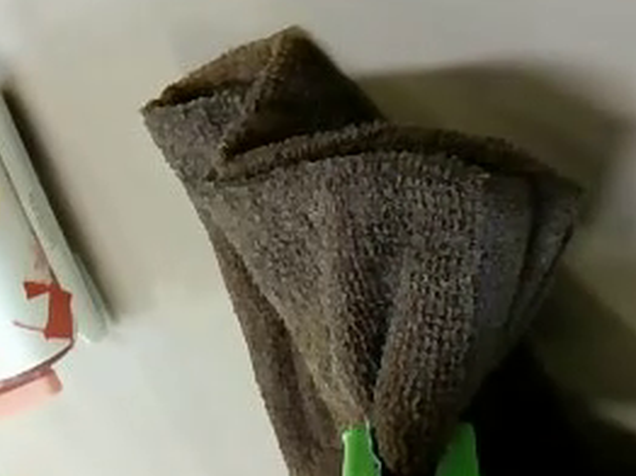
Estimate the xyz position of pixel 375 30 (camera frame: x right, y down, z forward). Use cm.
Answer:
(1.2, -4.1, 17.2)

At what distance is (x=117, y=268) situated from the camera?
31.7cm

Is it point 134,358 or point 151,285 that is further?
point 134,358

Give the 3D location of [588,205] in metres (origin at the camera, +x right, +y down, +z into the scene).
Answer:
(0.048, -0.006, 0.153)

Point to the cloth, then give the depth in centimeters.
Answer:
(370, 246), 13.4 centimeters

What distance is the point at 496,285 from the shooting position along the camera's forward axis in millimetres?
126

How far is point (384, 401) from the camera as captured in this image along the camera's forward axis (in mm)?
131

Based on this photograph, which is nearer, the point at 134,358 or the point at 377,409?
the point at 377,409

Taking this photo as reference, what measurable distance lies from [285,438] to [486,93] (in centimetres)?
10.8

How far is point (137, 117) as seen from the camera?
0.838ft

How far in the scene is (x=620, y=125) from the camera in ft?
0.465

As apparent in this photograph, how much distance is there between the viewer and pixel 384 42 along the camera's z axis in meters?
0.171

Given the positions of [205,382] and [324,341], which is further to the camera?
[205,382]

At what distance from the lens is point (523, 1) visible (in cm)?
14.4

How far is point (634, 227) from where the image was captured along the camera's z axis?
149 mm

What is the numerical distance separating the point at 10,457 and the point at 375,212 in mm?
594

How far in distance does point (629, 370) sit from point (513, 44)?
0.066 metres

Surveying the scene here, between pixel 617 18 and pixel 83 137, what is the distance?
19.9 cm
